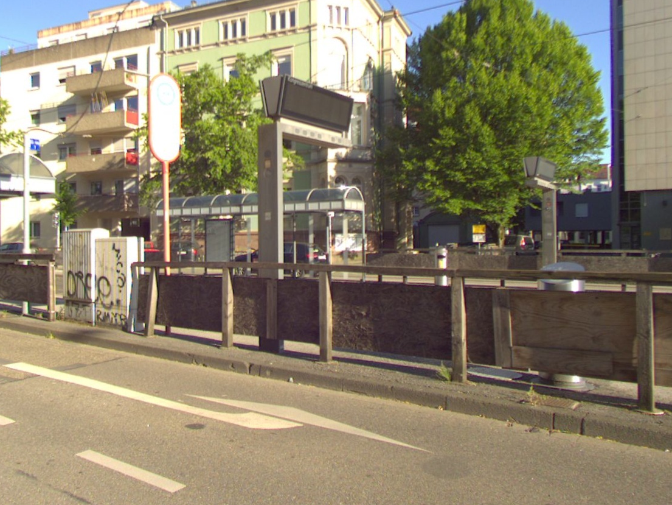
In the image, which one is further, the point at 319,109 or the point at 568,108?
the point at 568,108

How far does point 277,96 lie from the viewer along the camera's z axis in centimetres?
713

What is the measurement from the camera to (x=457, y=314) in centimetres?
584

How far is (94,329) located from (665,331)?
22.8ft

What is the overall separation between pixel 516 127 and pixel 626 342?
26.4 metres

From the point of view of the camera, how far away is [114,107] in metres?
40.8

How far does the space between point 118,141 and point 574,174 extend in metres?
27.9

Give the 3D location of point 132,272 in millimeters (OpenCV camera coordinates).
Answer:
(-2909, 285, 8381)

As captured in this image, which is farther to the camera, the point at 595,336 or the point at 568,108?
the point at 568,108

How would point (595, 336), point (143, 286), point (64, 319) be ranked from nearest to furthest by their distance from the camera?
point (595, 336), point (143, 286), point (64, 319)

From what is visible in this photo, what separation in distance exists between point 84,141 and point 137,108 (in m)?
5.06

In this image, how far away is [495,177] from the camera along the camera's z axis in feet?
107

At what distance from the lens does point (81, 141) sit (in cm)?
4109

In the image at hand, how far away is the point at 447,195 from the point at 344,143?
2317 cm

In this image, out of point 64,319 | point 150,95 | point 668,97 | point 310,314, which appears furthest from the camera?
point 668,97

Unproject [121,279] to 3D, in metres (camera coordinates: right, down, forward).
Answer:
(-3.07, 0.39, 8.37)

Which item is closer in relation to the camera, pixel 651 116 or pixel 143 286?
pixel 143 286

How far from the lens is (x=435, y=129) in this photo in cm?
3236

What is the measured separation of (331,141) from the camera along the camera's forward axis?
26.2 ft

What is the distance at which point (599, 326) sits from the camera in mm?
5302

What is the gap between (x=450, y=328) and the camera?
591cm

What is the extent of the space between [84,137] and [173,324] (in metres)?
37.5

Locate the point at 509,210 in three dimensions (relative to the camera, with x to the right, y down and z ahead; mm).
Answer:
(8666, -2109, 33066)
